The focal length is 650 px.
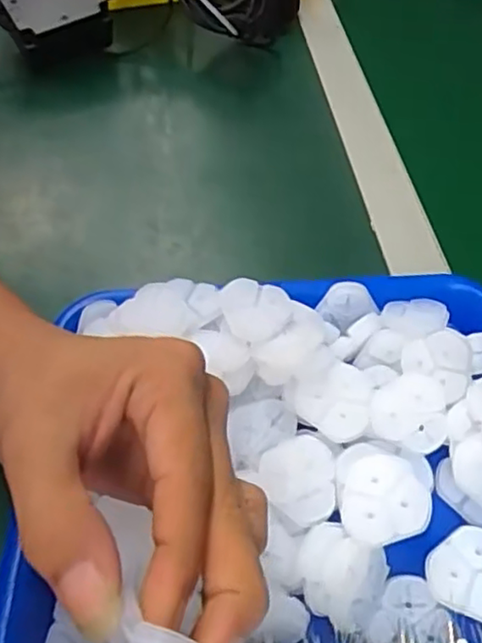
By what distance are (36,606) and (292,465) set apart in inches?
4.74

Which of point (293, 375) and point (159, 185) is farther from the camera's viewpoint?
point (159, 185)

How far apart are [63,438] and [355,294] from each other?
193 millimetres

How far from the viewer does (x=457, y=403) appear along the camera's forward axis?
312mm

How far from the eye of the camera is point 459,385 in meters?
0.313

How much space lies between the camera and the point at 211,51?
1.886 ft

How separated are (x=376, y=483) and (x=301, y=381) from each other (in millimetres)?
58

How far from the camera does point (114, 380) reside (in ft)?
0.730

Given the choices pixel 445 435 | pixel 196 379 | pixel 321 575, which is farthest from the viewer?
pixel 445 435

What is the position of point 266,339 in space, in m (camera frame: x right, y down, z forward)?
(0.013, 0.008, 0.325)

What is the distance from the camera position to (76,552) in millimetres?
192

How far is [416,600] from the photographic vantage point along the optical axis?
0.287m

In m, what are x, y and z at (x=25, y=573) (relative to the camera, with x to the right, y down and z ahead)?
(-0.091, 0.106, 0.297)

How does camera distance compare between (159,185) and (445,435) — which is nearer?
(445,435)

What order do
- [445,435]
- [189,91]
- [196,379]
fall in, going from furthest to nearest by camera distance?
[189,91], [445,435], [196,379]

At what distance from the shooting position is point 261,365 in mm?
319

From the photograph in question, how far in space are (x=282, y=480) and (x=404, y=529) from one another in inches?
2.18

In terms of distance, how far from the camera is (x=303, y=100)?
528 mm

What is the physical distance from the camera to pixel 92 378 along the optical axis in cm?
22.7

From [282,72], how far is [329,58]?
0.053 metres

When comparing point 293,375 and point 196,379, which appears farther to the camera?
point 293,375

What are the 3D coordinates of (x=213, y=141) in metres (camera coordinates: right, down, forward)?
(-0.022, -0.144, 0.509)
